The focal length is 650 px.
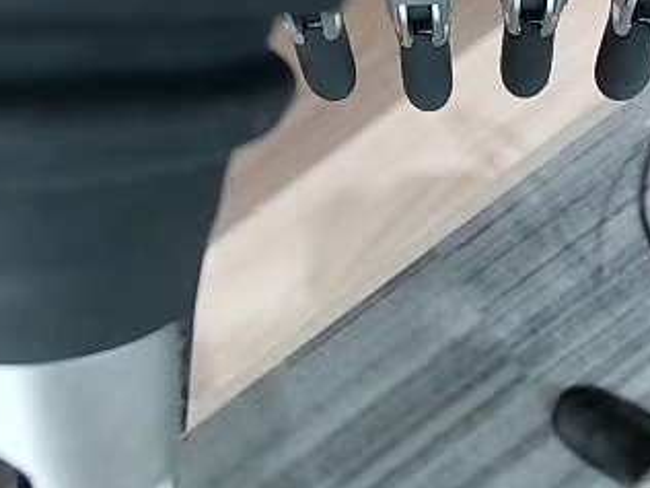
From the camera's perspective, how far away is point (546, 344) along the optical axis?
586 millimetres

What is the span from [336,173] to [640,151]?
0.291m

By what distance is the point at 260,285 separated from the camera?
0.593 m

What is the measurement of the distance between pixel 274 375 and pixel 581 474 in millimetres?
302

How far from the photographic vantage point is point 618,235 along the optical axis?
1.908 ft

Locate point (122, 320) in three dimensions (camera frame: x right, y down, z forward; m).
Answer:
(-0.020, 0.007, 0.067)

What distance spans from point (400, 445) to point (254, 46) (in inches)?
23.30

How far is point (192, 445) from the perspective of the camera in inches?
26.03

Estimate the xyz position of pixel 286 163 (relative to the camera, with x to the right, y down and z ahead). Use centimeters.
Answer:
(-3.4, -7.4, 59.7)

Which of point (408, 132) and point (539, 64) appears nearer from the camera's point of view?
point (539, 64)

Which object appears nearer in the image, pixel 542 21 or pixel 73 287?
pixel 73 287

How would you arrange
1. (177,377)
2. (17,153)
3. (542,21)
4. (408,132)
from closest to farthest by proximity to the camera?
(17,153), (177,377), (542,21), (408,132)

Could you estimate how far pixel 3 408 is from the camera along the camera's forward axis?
68 mm

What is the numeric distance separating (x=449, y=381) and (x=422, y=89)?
1.528 feet

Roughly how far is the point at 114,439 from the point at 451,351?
1.827ft

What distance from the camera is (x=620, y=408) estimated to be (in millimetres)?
556

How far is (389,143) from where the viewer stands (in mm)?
577

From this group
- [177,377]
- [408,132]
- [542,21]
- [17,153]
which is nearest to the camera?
[17,153]

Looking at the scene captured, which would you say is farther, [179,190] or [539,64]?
[539,64]

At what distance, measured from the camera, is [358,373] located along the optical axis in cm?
62.7

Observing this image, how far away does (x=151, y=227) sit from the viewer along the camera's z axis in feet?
0.205

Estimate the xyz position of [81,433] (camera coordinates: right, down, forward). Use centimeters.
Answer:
(-2.6, 2.0, 7.2)

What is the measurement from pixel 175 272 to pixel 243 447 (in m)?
0.614
